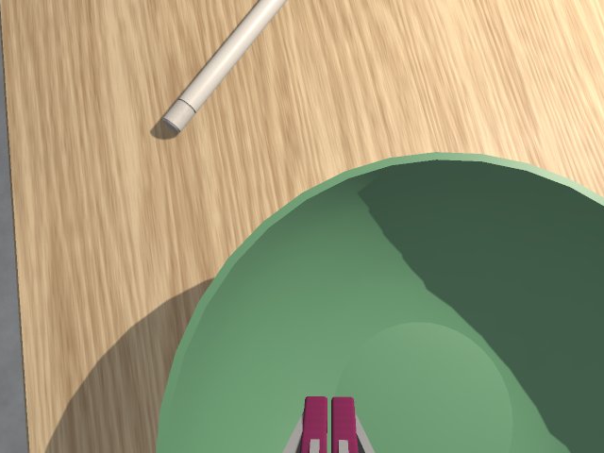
Prompt: Pick the farther one: the pen located at [221, 64] or point [427, 165].
a: the pen located at [221, 64] b: point [427, 165]
Response: a: the pen located at [221, 64]

Prompt: Give me the depth of the bowl located at [451, 321].
a: 8.4 in b: 15.9 in
Response: a: 8.4 in

Prompt: What's nearer the camera in this picture, point [560, 179] or point [139, 406]?
a: point [139, 406] b: point [560, 179]
Response: b: point [560, 179]

